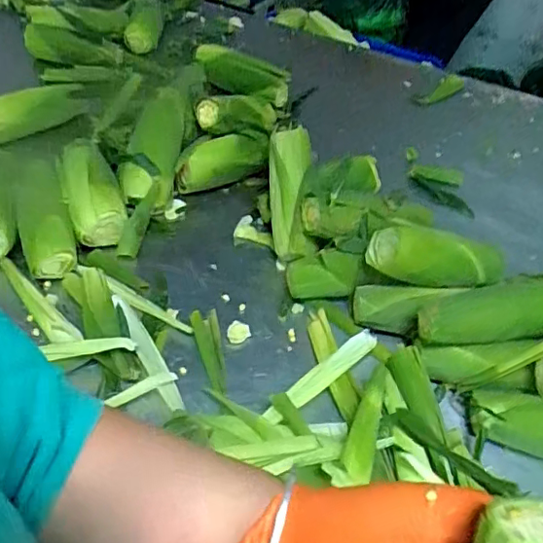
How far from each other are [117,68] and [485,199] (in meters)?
0.828

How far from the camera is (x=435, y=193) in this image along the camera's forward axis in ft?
3.182

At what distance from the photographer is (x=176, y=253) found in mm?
841

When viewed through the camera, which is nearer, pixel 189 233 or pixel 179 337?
pixel 179 337

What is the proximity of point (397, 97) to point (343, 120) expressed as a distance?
0.125m

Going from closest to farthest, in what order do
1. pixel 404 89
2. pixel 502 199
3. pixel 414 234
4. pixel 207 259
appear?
pixel 414 234, pixel 207 259, pixel 502 199, pixel 404 89

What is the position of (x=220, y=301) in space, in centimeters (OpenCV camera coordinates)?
(-7.2, 4.2, 79.2)

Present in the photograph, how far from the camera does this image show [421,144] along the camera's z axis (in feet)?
3.564

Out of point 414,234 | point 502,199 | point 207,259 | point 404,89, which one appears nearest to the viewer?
point 414,234

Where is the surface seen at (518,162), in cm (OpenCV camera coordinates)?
(46.9, -20.8, 106.5)

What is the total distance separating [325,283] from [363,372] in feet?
0.416

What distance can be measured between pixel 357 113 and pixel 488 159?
0.325 m

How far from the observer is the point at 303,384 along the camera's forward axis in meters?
0.714

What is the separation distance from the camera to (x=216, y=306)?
798 millimetres

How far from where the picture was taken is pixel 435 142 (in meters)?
1.085

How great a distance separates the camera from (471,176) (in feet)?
3.377

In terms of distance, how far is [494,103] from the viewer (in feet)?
3.753

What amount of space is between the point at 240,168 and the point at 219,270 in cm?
16.7

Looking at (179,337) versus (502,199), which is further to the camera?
(502,199)

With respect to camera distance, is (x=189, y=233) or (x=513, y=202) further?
(x=513, y=202)

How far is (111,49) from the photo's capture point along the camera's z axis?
1169 millimetres

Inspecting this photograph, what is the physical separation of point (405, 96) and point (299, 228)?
22.22 inches

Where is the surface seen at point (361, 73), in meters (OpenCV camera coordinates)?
(0.202, -0.445, 1.260)
